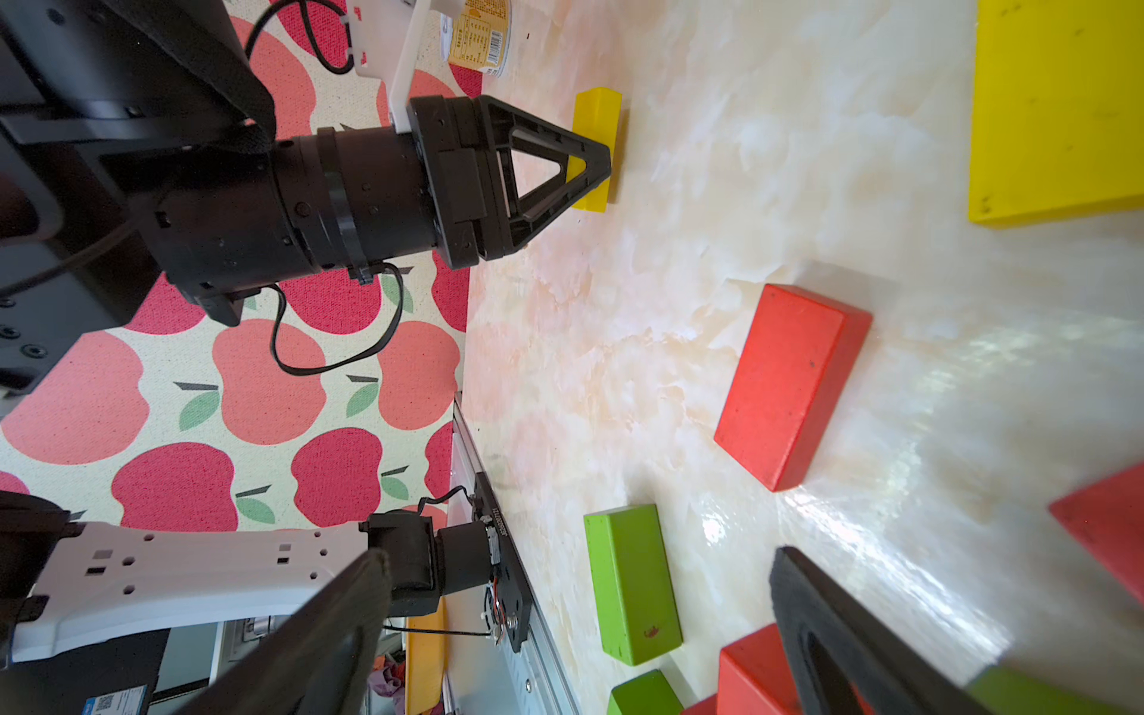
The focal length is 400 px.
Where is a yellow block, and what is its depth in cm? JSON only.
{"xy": [1026, 147], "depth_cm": 8.2}
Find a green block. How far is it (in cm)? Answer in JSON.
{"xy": [637, 614], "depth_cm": 18.6}
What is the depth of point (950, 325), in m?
0.10
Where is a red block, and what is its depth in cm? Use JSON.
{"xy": [808, 331], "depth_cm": 12.2}
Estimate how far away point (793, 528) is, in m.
0.14
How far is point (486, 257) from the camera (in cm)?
18.6
